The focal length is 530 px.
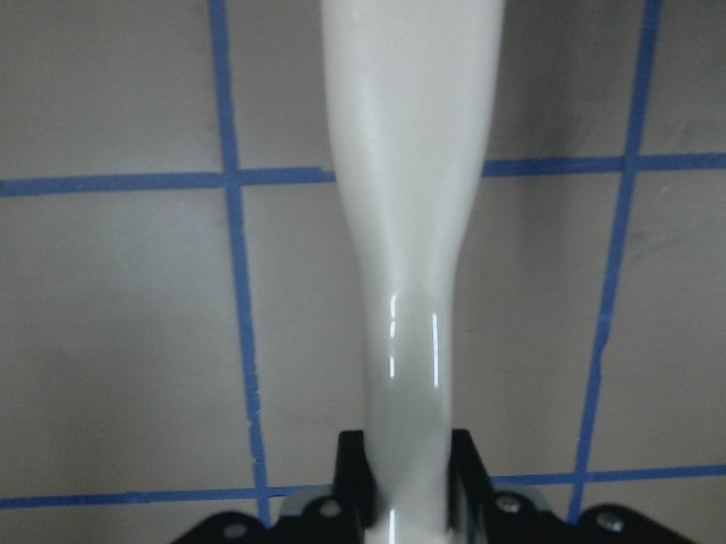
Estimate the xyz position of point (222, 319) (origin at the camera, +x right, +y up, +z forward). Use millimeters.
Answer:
(-94, -30, 349)

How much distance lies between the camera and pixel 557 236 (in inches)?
13.29

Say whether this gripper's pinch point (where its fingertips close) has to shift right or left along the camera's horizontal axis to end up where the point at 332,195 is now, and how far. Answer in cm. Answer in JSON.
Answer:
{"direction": "left", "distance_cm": 3.2}

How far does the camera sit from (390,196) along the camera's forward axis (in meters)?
0.12

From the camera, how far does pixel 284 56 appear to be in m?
0.29

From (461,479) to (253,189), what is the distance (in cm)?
23.4

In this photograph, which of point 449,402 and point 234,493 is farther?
point 234,493

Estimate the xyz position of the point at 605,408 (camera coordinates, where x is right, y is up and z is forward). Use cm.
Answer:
(17.6, -9.9, 38.5)

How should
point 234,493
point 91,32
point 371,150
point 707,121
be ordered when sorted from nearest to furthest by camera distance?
point 371,150 < point 91,32 < point 707,121 < point 234,493

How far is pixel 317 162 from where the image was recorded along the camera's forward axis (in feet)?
1.03

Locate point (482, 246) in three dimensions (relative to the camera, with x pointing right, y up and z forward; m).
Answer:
(0.076, 0.018, 0.338)

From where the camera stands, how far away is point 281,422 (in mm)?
379

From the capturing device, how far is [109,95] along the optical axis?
297 mm

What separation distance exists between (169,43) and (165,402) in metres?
0.23

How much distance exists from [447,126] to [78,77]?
0.866 feet

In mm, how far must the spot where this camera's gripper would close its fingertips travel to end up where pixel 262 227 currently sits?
203

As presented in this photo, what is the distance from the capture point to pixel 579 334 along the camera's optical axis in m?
0.36

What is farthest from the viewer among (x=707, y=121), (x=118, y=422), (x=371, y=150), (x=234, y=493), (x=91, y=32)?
(x=234, y=493)

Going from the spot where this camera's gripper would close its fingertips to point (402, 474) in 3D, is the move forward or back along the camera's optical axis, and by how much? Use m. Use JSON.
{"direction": "back", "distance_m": 0.030}

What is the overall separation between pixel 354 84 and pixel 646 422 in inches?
14.99

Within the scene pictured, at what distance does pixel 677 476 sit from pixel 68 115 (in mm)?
495

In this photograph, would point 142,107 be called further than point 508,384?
No

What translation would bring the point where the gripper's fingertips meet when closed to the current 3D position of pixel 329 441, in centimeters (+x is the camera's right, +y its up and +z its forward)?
(-3.8, -6.5, 22.6)

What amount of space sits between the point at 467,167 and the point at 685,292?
0.31 meters

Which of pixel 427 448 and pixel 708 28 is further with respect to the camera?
pixel 708 28

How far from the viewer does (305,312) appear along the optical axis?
34.9 centimetres

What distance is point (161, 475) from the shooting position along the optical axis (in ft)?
1.28
